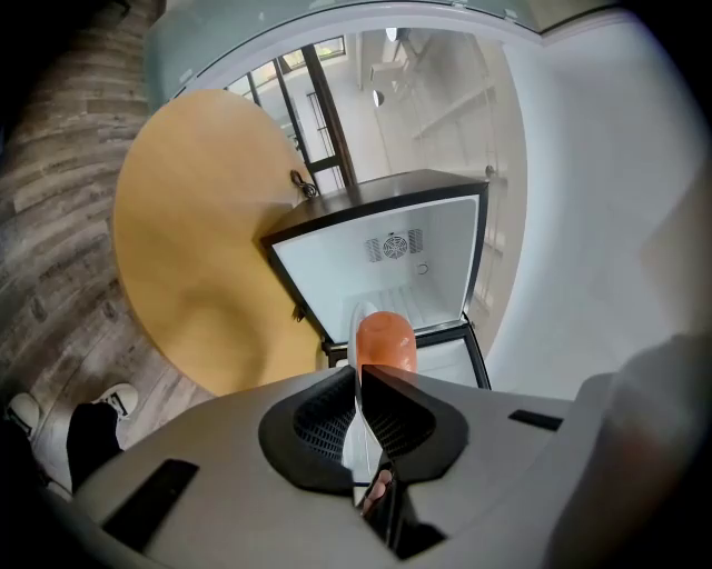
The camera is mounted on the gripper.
Which is at a greater distance from the camera, the spot at [296, 285] or the spot at [241, 227]? Reply in plain English.

Probably the spot at [296, 285].

Distance of the spot at [395, 225] from the lens? Reply in plain English.

Close to 436 millimetres.

How far from the camera would you say the spot at [500, 322] is? Reply in plain English.

1323 millimetres or so.

Which is farther away in this picture, the spot at [309, 368] or the spot at [224, 231]? Reply in plain English.

The spot at [309, 368] is further away.

What's the z-distance of the spot at [221, 243] from the camera? Reply in plain English.

Close to 204 millimetres.

Give an estimate of the distance between the spot at [500, 322] and the spot at [224, 231]. Reply in plain English.

2009 millimetres

